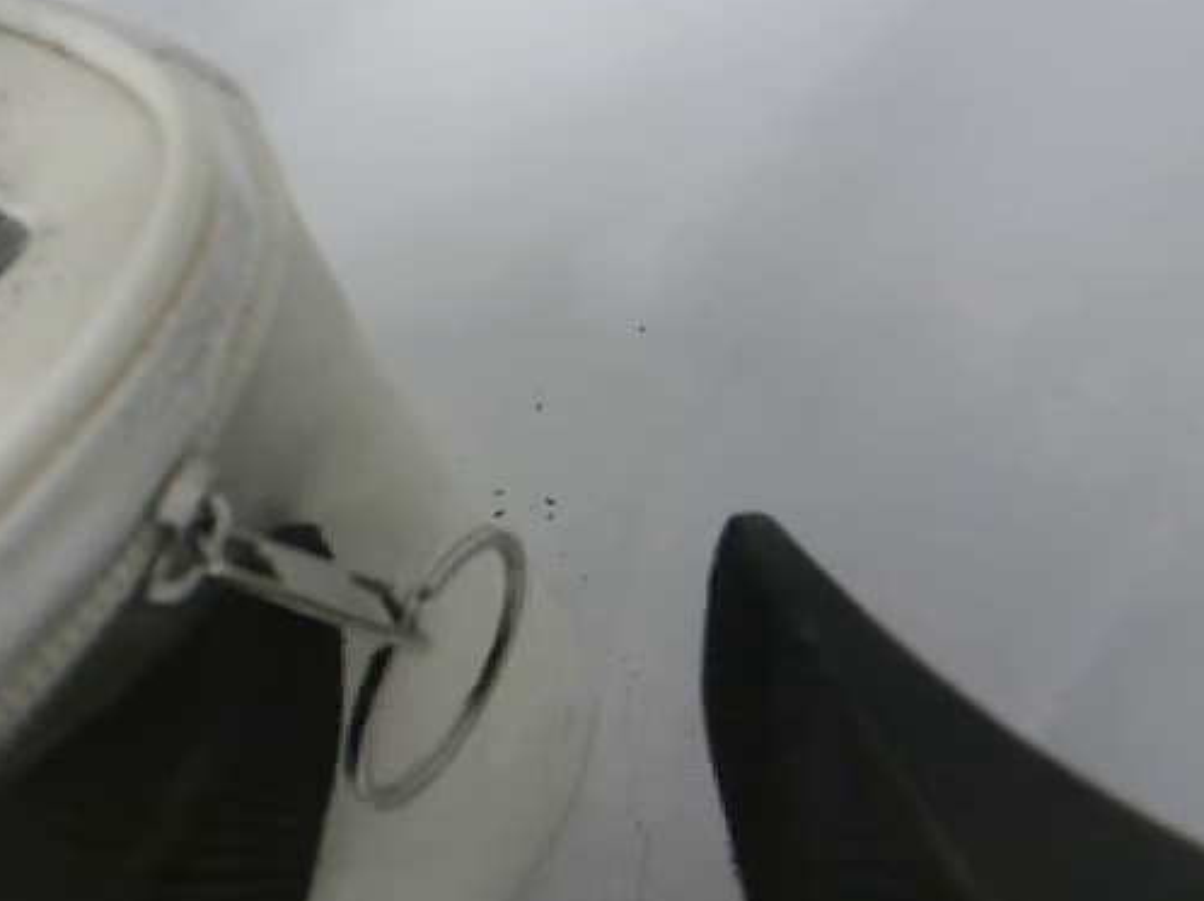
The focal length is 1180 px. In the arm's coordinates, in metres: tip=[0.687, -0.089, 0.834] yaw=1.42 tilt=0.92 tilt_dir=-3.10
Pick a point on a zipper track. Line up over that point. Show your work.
Zipper track: at (32, 665)
Spot straight below the gripper: (648, 762)
Error right in the picture ≈ -0.025 m
Error up in the picture ≈ -0.012 m (measured in the arm's xy plane; from this camera angle, the point appears above the landing spot)
Picture right, in the arm's axes = (cos(yaw), sin(yaw)) = (cos(1.42), sin(1.42)) = (0.150, 0.989)
Picture up, in the arm's axes = (-sin(yaw), cos(yaw)) = (-0.989, 0.150)
Move = error right × picture right + error up × picture up = -0.025 × (0.150, 0.989) + (-0.012) × (-0.989, 0.150) = (0.008, -0.027) m
New position = tip + move = (0.687, -0.089) + (0.008, -0.027) = (0.695, -0.116) m
Distance to move = √(0.008² + (-0.027)²) = 0.028 m
Already lined up (within 0.02 m)? 0.028 ≥ 0.02, so no
